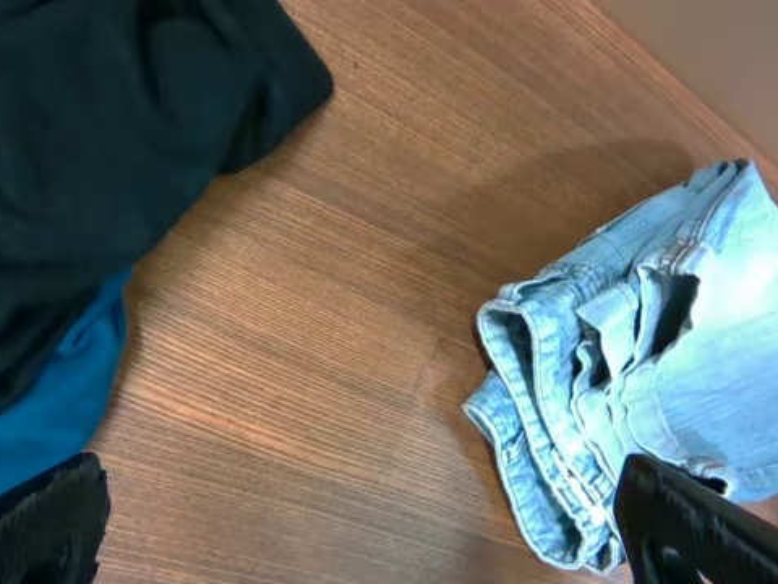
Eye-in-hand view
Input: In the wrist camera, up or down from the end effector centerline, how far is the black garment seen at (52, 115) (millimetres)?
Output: The up/down offset of the black garment seen at (52, 115) from the tool axis, in the gripper frame, is 47 mm up.
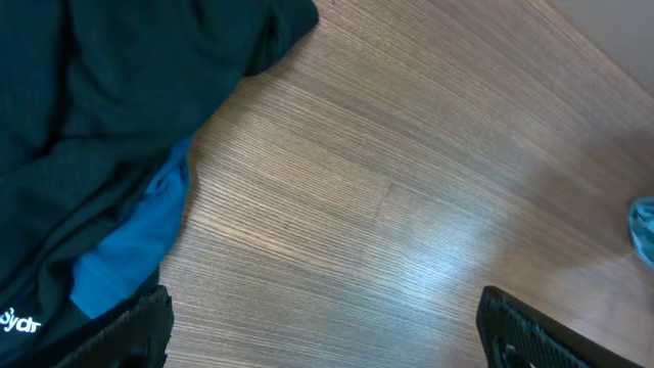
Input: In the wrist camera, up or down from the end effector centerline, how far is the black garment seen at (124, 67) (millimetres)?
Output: The up/down offset of the black garment seen at (124, 67) from the tool axis, in the gripper frame, is 51 mm up.
